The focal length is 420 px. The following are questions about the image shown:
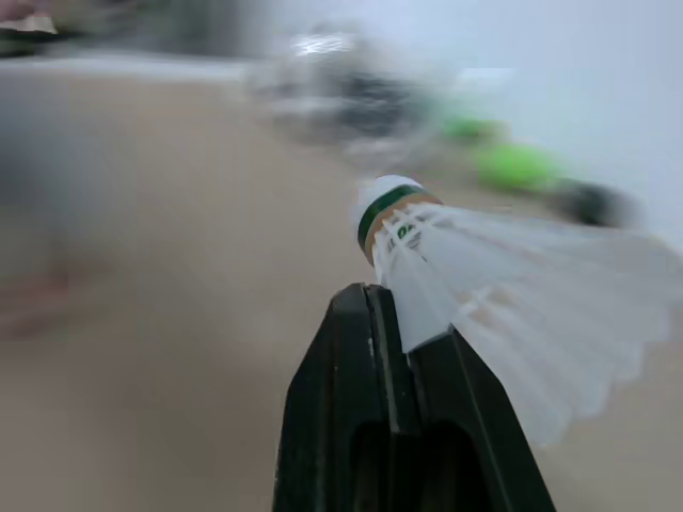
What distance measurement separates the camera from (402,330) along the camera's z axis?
2.74 inches

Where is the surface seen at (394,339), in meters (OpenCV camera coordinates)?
(0.008, 0.013, 0.068)

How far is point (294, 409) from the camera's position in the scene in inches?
2.39

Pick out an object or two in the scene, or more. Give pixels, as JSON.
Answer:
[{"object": "shuttlecock", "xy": [511, 288]}]

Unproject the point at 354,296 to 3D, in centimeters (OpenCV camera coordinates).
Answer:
(0.2, 0.7, 7.7)

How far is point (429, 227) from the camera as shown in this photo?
0.320 feet

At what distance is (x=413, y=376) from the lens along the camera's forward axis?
6.2 cm

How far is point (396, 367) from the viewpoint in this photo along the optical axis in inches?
2.49

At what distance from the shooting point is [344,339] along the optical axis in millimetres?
67

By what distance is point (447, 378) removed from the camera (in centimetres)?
6.2

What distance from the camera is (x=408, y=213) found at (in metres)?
0.102
